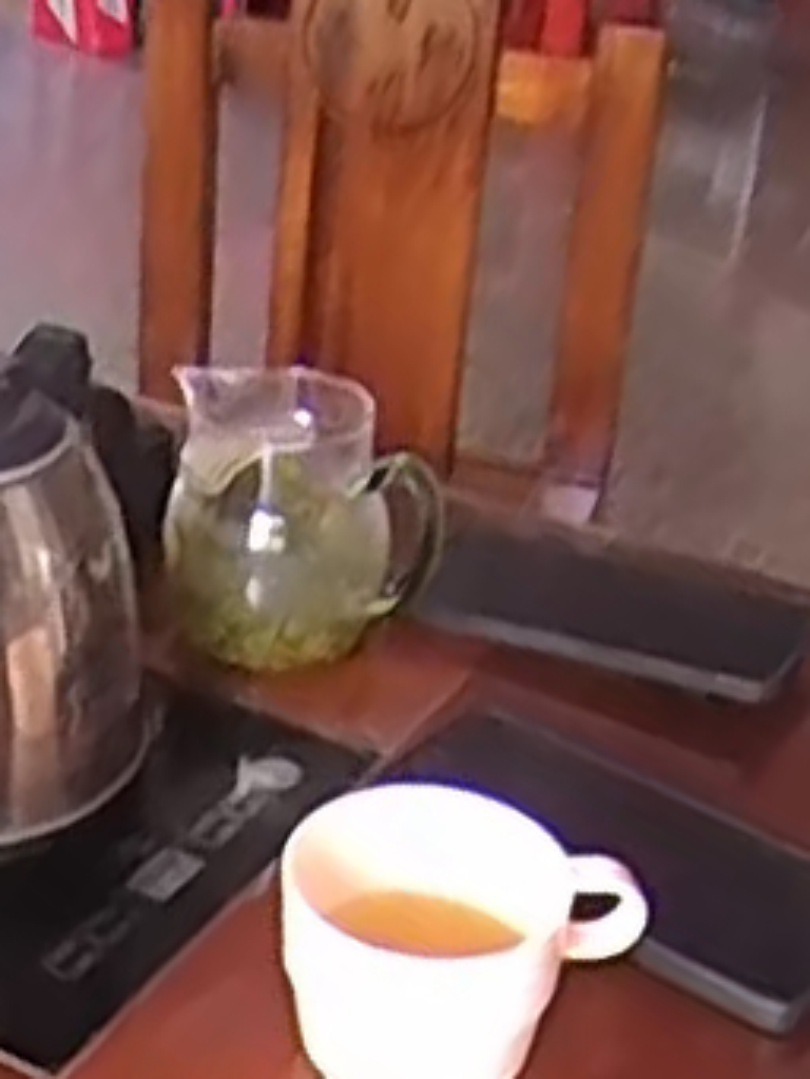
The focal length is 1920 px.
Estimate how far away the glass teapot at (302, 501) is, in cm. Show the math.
Opposite edges: (299, 365), (299, 669)
Physical size: about 11.8 cm
Size in pixels = 669 - 365 = 304 px
Depth = focal length * physical size / size in pixels = 1920 * 11.8 / 304 = 74.5 cm
